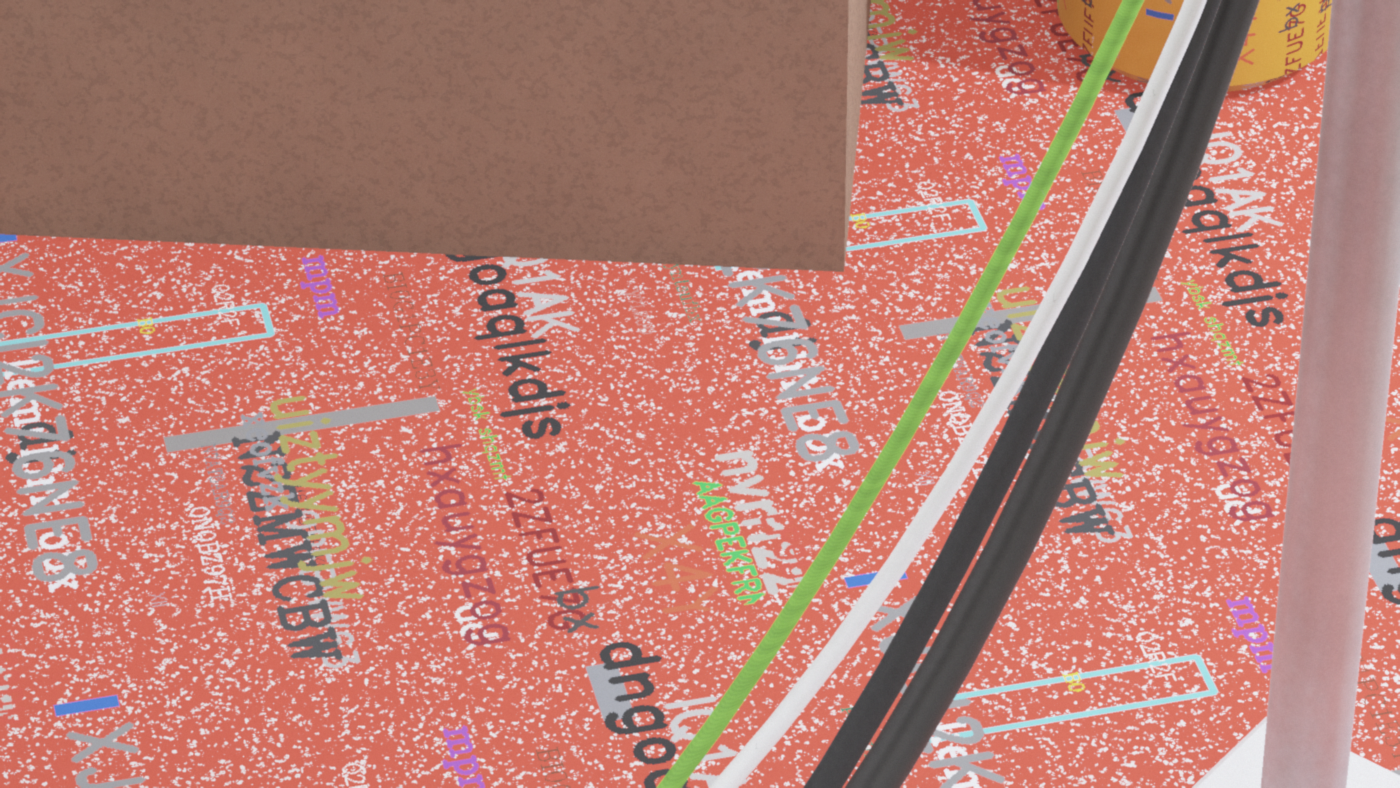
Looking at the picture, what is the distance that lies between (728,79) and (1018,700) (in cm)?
19.0

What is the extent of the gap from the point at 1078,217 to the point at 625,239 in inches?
4.72

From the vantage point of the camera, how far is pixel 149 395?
1178mm

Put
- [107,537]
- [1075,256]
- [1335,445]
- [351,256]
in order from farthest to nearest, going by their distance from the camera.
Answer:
[351,256] → [107,537] → [1335,445] → [1075,256]

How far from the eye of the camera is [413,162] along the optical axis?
1.207m

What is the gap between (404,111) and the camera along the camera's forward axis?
3.930 ft

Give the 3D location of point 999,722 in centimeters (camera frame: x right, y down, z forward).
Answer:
(6.8, 7.5, 108.0)

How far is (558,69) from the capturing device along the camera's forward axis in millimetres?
1186

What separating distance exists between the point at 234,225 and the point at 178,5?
0.223 ft

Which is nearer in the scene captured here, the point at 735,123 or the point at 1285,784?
the point at 1285,784

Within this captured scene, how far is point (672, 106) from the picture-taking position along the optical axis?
3.904ft

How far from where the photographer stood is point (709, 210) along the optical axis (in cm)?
120.9

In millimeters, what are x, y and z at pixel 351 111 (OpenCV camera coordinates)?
(-88, -72, 1199)

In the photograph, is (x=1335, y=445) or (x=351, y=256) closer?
(x=1335, y=445)

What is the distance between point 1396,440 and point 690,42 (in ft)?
0.658

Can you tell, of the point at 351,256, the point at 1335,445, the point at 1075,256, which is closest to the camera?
the point at 1075,256

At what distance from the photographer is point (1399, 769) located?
41.98 inches

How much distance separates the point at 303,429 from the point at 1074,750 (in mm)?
218

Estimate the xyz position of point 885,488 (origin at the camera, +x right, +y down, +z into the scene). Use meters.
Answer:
(0.045, 0.023, 1.147)

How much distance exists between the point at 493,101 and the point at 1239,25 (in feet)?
1.313

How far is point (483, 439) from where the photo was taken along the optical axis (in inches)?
45.79

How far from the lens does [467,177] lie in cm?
120.9
